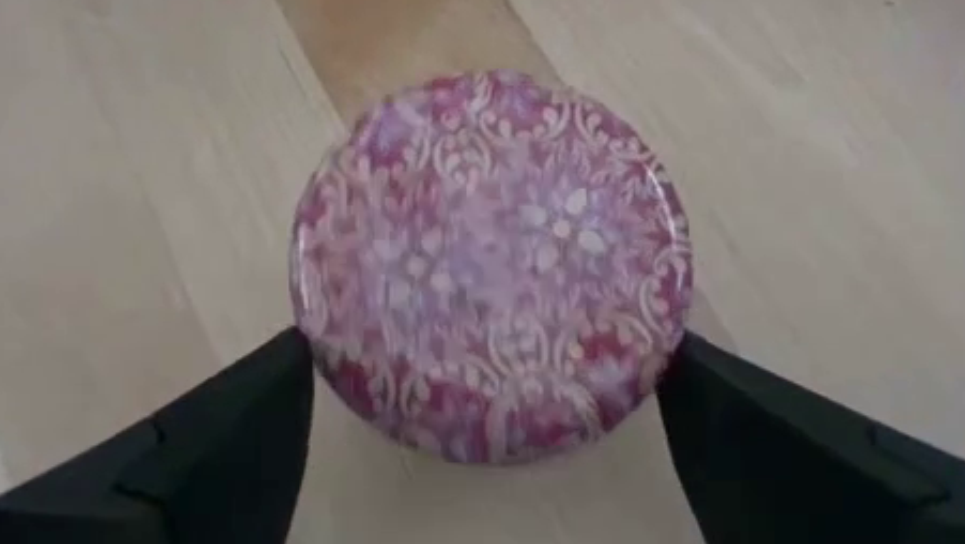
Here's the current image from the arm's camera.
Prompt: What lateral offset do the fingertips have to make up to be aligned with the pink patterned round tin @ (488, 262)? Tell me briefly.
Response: My estimate is 0.2 cm to the left.

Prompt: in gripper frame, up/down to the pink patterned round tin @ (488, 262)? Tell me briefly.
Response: 2.0 cm up in the wrist view.

